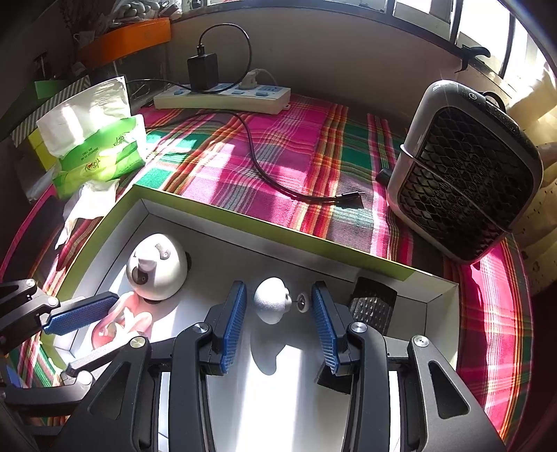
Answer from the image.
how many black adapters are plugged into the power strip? There is one black adapter plugged in.
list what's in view A green-rimmed tray with small white, pink and black objects, two black gripper fingers, a green packet, a power strip with a black adapter, a loose cable and a grey device with black mesh, on a plaid cloth.
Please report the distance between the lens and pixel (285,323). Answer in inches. 4.7
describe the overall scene A gripper is reaching into a tray on a bright plaid tablecloth, with its fingers on either side of a small white object. Other small items sit in the tray, and a power strip, a cable, a packet and a mesh-fronted device are on the table behind it.
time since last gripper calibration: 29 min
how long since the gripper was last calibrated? 29 min
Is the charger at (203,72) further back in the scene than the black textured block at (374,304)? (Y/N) Y
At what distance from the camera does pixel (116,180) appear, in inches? 7.1
